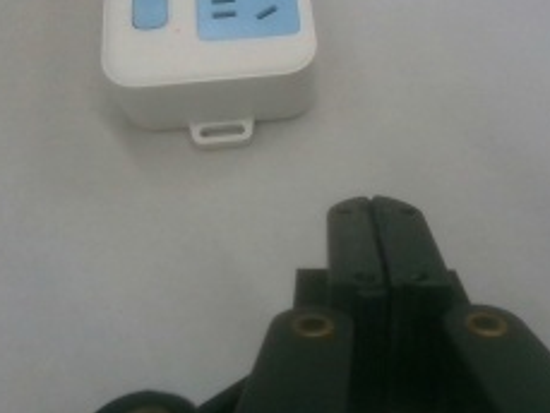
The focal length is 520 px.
Along the camera's viewing axis, pixel column 366, row 97 is 7.7 in out.
The distance separating pixel column 483, row 49 and pixel column 200, row 150 is roughly 4.7 in.
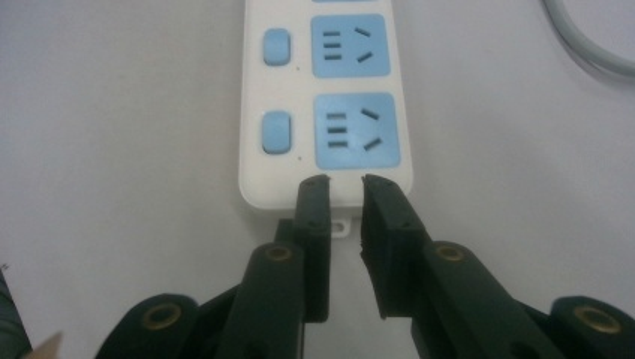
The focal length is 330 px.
Along the camera's viewing axis, pixel column 190, row 204 is 6.2 in out.
The distance separating pixel column 126, row 57 and pixel column 384, row 340 is roughly 7.7 in.
